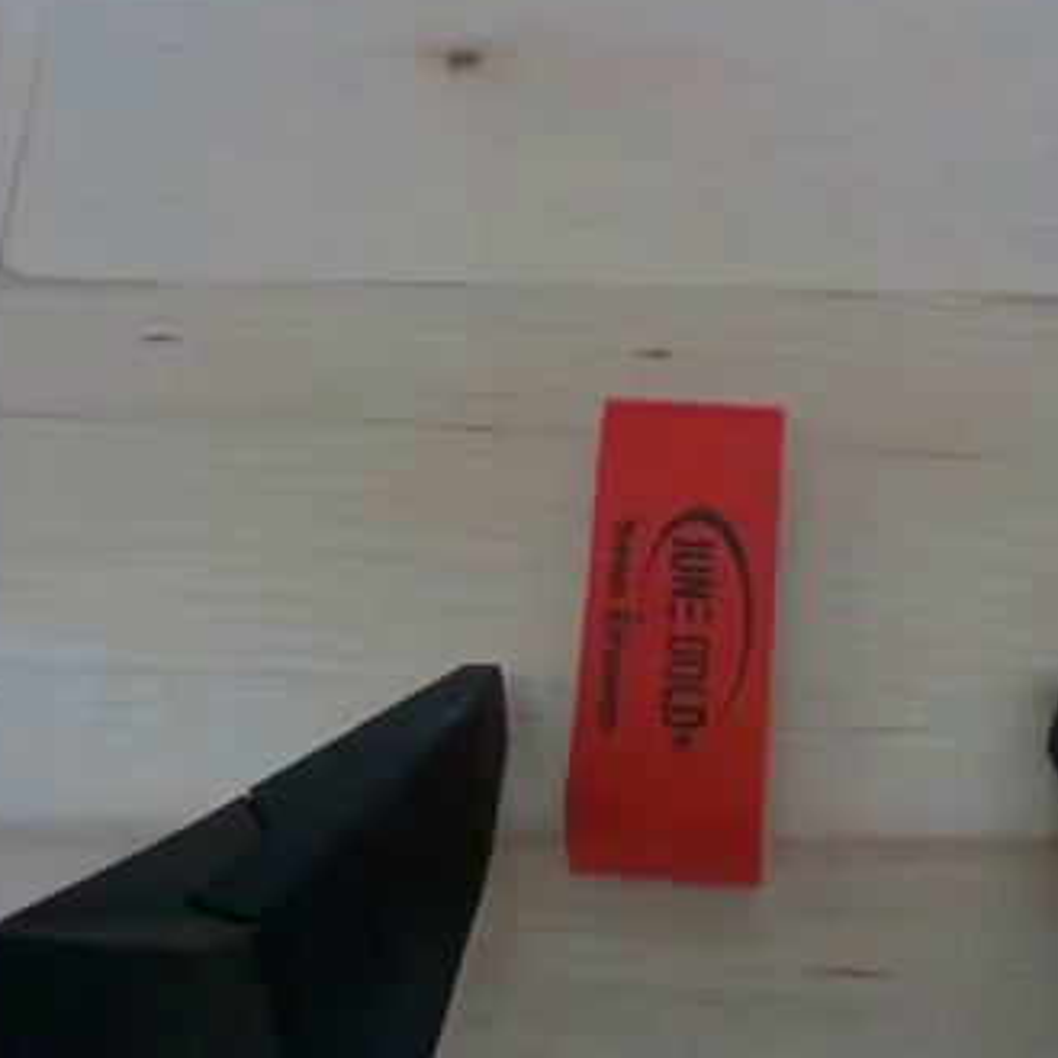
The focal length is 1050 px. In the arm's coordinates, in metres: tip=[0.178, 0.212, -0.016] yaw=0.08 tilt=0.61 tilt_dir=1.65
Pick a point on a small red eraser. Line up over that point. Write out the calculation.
Small red eraser: at (680, 638)
Going straight down, the gripper lands at: (777, 726)
Error right in the image ≈ -0.009 m
Error up in the image ≈ 0.008 m
Image right, in the arm's axes = (cos(yaw), sin(yaw)) = (cos(0.08), sin(0.08)) = (0.997, 0.080)
Image up, in the arm's axes = (-sin(yaw), cos(yaw)) = (-0.080, 0.997)
Move = error right × image right + error up × image up = -0.009 × (0.997, 0.080) + 0.008 × (-0.080, 0.997) = (-0.010, 0.007) m
New position = tip + move = (0.178, 0.212) + (-0.010, 0.007) = (0.168, 0.219) m
Distance to move = √((-0.010)² + 0.007²) = 0.012 m
Lined up to begin with (within 0.02 m)? 0.012 < 0.02, so yes
